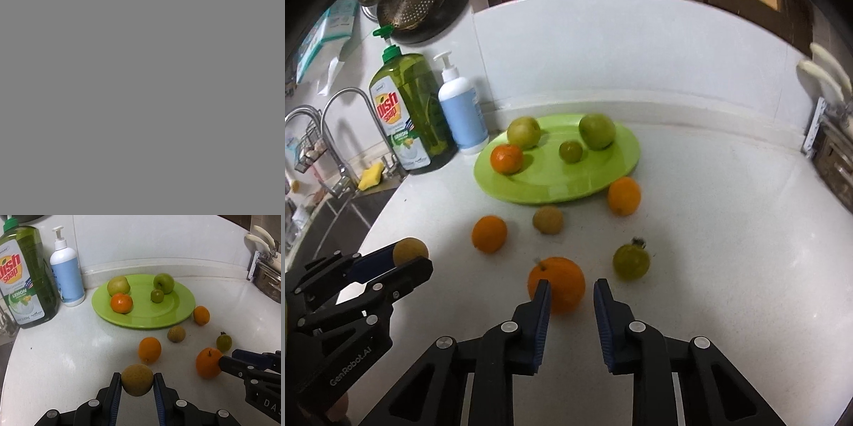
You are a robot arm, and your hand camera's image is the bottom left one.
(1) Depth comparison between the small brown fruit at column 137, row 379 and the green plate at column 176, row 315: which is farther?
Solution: The green plate.
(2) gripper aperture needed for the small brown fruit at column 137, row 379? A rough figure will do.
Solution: 25 millimeters.
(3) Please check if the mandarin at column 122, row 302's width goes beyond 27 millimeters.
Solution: Yes.
